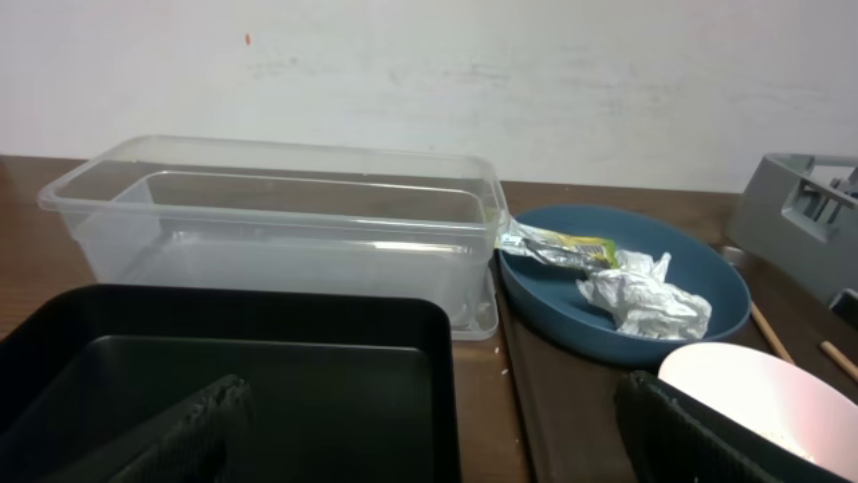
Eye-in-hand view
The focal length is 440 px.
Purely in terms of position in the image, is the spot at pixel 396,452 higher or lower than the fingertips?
lower
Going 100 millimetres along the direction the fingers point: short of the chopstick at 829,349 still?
yes
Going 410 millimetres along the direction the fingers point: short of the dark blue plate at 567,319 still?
no
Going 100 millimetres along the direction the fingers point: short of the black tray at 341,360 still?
yes
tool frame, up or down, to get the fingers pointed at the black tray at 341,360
down
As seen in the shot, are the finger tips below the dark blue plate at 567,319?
yes
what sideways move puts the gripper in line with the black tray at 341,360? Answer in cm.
left: 6.6 centimetres
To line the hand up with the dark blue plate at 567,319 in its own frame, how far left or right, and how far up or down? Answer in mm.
right: 96 millimetres / down: 113 millimetres
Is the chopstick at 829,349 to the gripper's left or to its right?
right
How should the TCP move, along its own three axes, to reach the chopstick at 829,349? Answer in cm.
right: 32.4 centimetres / down: 16.2 centimetres / forward: 20.8 centimetres
